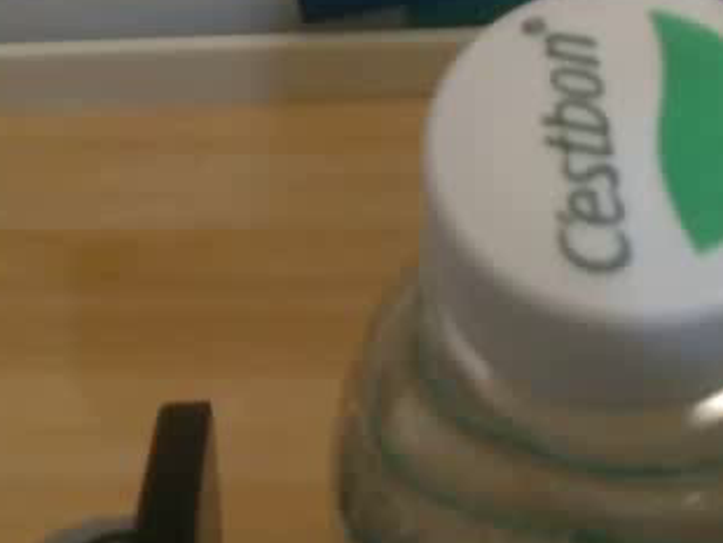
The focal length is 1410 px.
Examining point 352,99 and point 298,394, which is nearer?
point 298,394

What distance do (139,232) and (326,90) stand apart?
54mm

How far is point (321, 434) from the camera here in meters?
0.296

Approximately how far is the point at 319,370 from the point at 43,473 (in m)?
0.062

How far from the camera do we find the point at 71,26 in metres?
0.321

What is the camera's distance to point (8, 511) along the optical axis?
29.4 cm

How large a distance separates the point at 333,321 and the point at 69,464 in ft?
0.208

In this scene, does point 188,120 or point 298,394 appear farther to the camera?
point 188,120

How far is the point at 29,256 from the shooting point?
316mm

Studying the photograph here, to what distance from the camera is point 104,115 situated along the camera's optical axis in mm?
328

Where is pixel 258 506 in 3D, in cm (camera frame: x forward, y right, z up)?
(29.1, -2.1, -4.8)

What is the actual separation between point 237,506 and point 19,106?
11.0cm

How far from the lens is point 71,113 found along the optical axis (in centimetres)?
32.8

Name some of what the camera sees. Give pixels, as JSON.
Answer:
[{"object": "bottle", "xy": [611, 403]}]

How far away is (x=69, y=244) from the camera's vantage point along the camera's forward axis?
31.6 centimetres

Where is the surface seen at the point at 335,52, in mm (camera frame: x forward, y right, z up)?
(311, -6, 49)

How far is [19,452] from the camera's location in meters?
0.299
